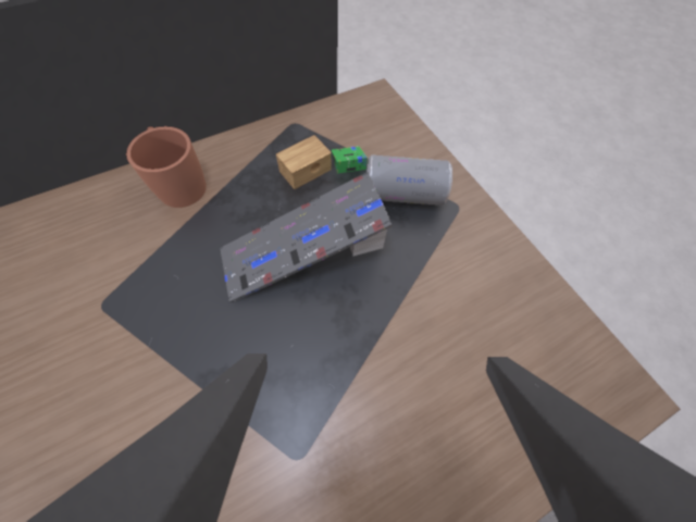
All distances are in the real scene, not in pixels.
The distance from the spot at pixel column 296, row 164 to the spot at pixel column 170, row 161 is 0.20 m.
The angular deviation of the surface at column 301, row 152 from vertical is 90 degrees.
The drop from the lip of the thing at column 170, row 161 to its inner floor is 0.08 m.
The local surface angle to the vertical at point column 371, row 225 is 68 degrees.
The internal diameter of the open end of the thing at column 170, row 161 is 0.08 m.
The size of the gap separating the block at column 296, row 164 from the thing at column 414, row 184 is 0.06 m.
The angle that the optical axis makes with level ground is 62 degrees.
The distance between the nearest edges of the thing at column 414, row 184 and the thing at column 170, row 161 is 0.25 m.
